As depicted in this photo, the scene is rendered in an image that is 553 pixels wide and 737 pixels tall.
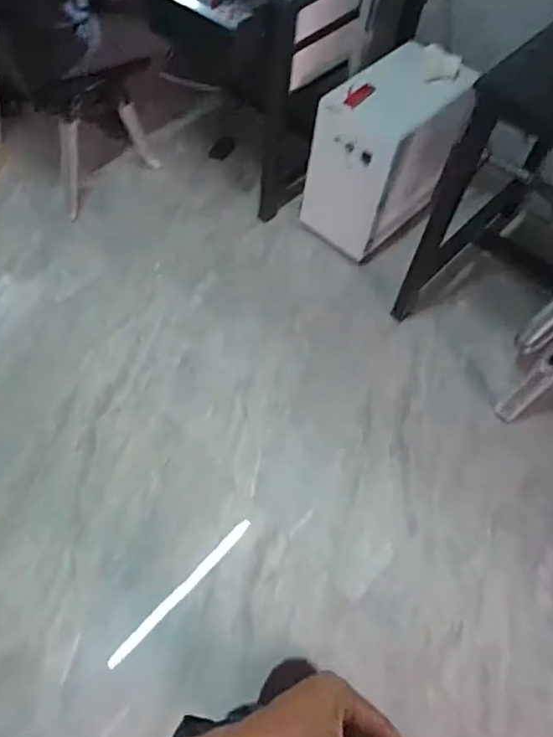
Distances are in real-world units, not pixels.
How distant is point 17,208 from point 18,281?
0.363 metres

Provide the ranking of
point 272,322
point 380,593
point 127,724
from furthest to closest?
point 272,322 → point 380,593 → point 127,724

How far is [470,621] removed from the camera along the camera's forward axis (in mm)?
1491

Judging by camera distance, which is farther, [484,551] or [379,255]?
[379,255]

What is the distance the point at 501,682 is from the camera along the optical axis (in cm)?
145.0

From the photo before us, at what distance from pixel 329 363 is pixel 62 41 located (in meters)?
1.242

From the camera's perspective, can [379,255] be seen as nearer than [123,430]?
No

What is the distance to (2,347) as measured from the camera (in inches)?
67.24

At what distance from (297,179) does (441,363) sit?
0.709 meters

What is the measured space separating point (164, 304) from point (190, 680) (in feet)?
3.392

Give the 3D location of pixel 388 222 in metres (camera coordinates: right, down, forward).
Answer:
(0.346, -0.468, 1.848)

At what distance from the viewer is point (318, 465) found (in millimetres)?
1610

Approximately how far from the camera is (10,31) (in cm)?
147.5

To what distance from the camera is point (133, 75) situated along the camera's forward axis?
1.829 m

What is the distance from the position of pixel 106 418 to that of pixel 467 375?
1049 mm

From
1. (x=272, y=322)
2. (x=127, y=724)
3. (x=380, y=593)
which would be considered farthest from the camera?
(x=272, y=322)

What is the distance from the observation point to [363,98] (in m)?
1.529

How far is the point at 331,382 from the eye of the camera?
5.631 feet

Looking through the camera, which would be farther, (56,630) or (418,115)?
(418,115)

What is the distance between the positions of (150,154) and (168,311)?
665mm

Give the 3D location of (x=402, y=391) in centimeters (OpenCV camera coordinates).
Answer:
(34.4, 5.4, 170.0)

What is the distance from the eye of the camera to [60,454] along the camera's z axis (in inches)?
62.11

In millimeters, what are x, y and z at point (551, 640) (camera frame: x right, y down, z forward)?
(621, 612, 1502)
